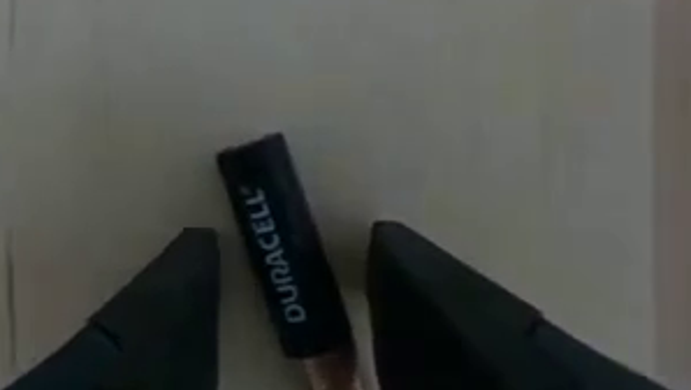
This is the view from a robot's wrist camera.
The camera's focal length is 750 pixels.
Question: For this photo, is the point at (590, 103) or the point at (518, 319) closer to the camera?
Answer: the point at (518, 319)

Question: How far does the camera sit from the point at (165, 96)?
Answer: 0.099 meters

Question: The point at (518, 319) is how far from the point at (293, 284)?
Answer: 0.031 meters

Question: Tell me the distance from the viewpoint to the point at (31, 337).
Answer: 0.098 meters

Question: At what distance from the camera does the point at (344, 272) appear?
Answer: 0.107 meters

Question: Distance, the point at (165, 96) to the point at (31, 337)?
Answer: 0.037 meters

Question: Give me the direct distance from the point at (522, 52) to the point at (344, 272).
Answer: 0.041 meters

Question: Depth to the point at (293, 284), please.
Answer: 0.100 meters

